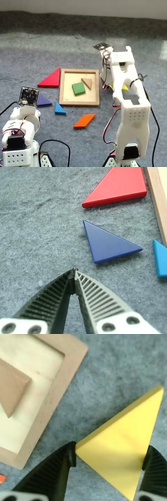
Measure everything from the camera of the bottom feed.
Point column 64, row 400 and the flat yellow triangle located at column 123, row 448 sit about 53 mm from each other.
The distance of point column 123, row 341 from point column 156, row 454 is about 74 mm.
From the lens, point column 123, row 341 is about 90 mm away.
